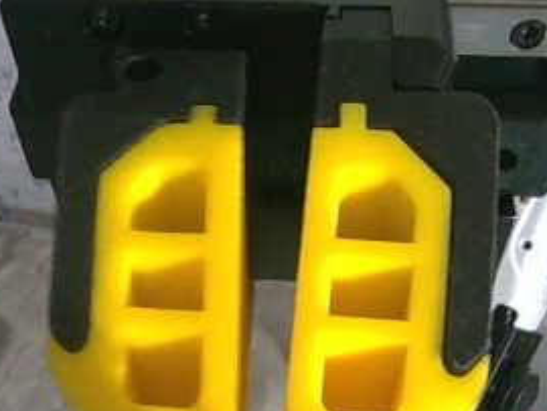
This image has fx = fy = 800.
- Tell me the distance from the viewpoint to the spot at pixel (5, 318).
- It's about 0.639 meters away.
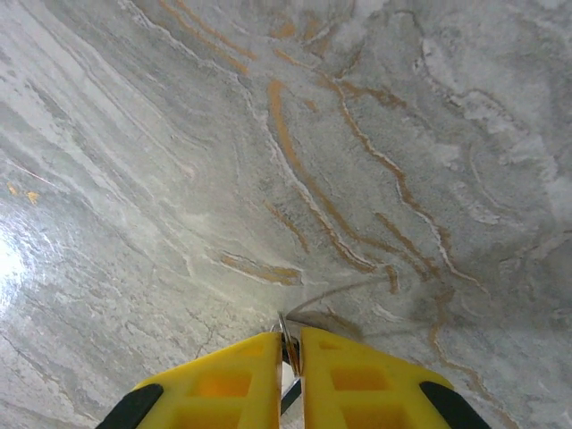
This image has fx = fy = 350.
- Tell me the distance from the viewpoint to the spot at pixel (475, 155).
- It's about 0.075 meters away.
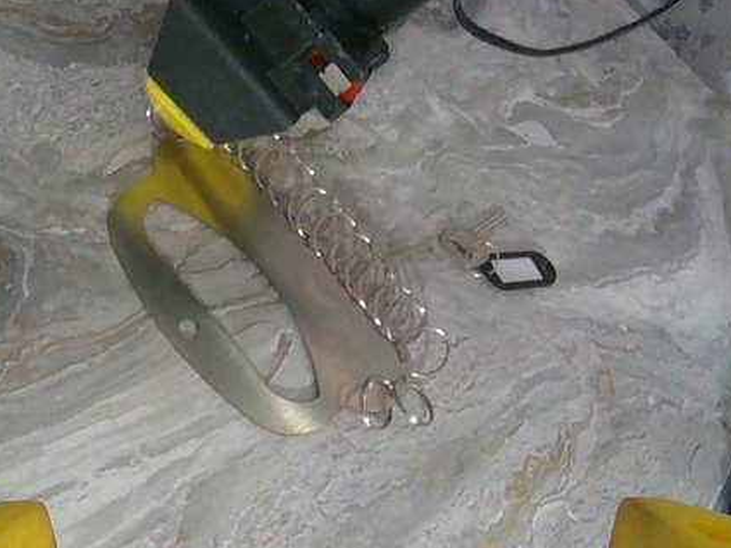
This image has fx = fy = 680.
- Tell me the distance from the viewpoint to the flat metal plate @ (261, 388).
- It's about 0.259 meters away.
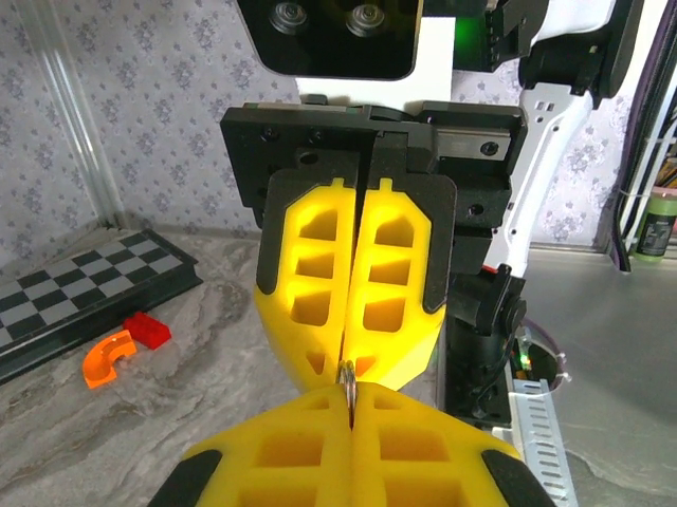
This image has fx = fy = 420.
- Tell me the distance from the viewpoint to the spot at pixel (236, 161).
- It's about 0.143 meters away.
